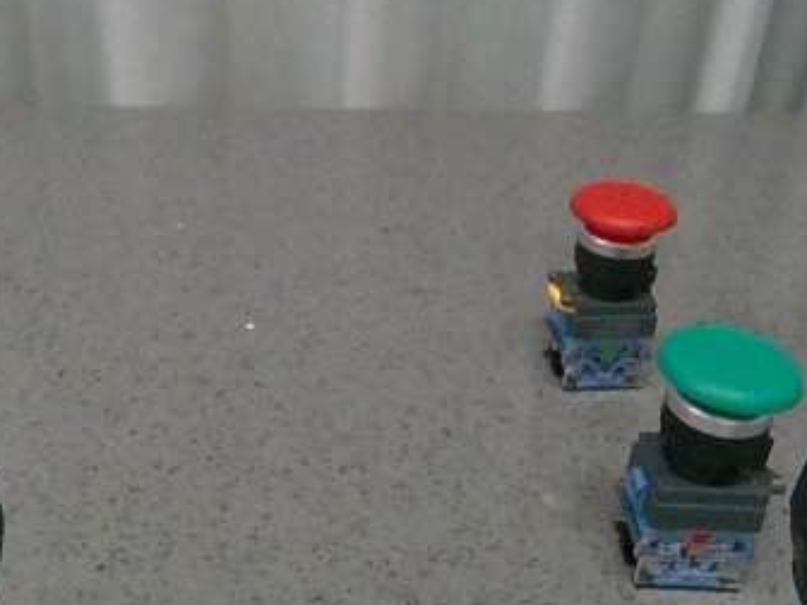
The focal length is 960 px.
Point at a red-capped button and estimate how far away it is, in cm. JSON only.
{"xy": [620, 212], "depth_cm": 34.4}
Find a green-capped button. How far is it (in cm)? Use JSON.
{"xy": [733, 370], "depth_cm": 26.2}
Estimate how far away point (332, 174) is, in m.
0.56
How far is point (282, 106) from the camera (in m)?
0.67
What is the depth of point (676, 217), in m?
0.34
